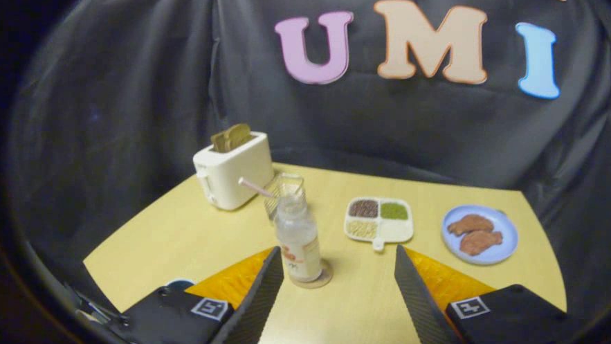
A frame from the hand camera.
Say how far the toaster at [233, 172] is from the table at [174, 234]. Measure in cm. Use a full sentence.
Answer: The vector from the toaster at [233, 172] to the table at [174, 234] has a length of 26.3 centimetres.
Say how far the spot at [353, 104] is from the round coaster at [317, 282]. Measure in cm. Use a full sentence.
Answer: The vector from the spot at [353, 104] to the round coaster at [317, 282] has a length of 61.2 centimetres.
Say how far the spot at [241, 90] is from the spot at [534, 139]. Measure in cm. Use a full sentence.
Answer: The vector from the spot at [241, 90] to the spot at [534, 139] has a length of 114.5 centimetres.
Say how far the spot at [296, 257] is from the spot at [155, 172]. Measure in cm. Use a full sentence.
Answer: The vector from the spot at [296, 257] to the spot at [155, 172] has a length of 95.7 centimetres.
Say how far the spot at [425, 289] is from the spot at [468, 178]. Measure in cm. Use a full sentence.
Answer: The vector from the spot at [425, 289] to the spot at [468, 178] has a length of 71.1 centimetres.
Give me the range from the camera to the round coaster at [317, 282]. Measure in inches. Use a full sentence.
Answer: The camera sees the round coaster at [317, 282] at a depth of 14.1 inches.
